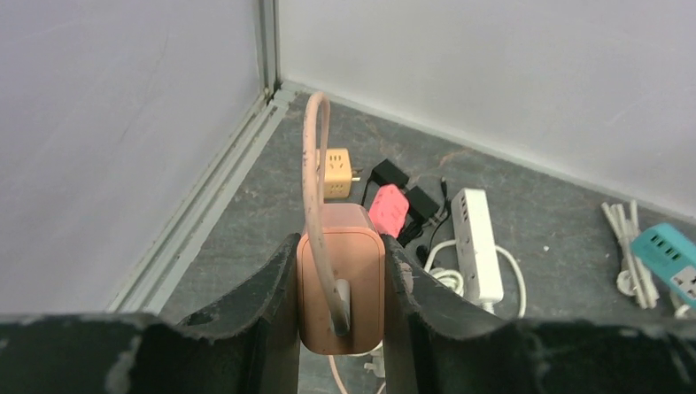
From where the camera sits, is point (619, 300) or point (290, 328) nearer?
point (290, 328)

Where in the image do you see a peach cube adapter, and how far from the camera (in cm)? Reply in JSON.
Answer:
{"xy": [342, 292], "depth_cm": 11.5}

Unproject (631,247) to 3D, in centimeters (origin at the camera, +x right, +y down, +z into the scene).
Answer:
(40.1, 7.1, 53.6)

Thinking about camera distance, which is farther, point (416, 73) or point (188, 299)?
point (416, 73)

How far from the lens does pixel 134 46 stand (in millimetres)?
382

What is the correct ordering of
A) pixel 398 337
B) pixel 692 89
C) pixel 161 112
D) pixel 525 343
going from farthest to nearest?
pixel 692 89 → pixel 161 112 → pixel 398 337 → pixel 525 343

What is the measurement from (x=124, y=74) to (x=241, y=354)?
42.2 centimetres

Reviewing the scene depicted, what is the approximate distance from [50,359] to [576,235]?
0.68m

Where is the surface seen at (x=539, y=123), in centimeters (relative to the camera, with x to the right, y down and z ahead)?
(31.2, -12.0, 62.0)

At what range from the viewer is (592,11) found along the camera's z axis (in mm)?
477

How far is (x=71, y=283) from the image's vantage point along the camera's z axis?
0.41m

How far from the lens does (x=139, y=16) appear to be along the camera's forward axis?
373 millimetres

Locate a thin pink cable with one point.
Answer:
[314, 159]

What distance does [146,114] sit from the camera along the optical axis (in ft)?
1.43

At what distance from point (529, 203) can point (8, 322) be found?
66.4cm

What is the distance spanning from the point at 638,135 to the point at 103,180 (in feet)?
2.40

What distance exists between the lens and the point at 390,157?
63.4 centimetres

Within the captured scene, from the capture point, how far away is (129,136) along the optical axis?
42.1 centimetres

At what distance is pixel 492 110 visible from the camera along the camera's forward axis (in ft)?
2.07
